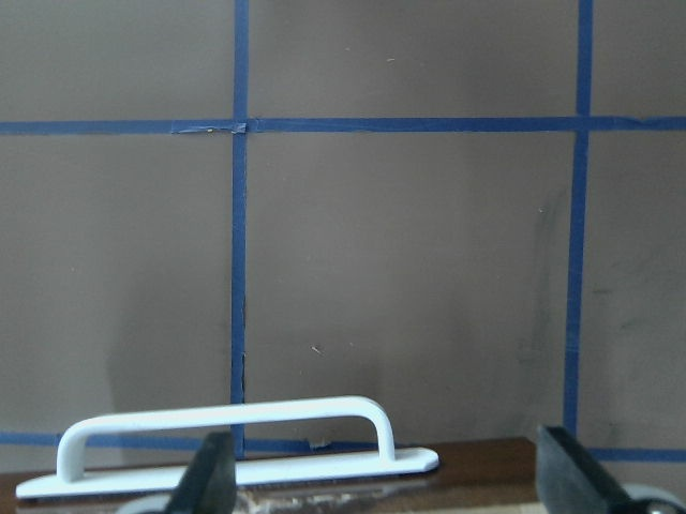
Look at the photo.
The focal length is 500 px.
### Please estimate how far the point at (292, 33) lies from the point at (187, 311). Use inches.
The segment joining the point at (292, 33) and the point at (187, 311) has a length of 8.4 inches.

### Depth reading at the point at (187, 311), in inches?
The distance from the camera to the point at (187, 311) comes out to 14.3 inches.

### Report the depth value at the point at (613, 281). Use inches.
The camera is separated from the point at (613, 281) by 13.7 inches.

